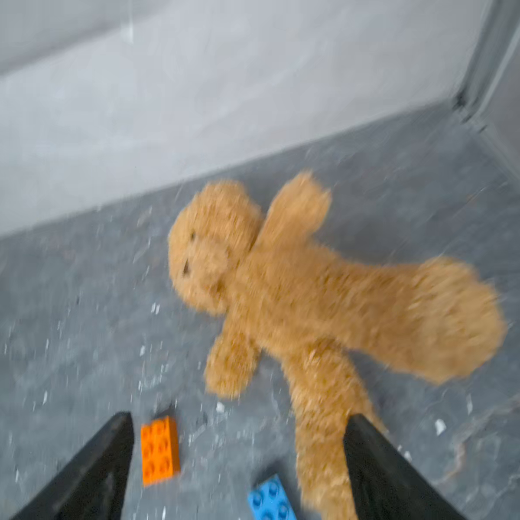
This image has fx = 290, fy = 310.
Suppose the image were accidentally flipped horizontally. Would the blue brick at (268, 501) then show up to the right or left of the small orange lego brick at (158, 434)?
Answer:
Left.
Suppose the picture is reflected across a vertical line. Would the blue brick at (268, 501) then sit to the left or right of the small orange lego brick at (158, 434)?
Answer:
Left.
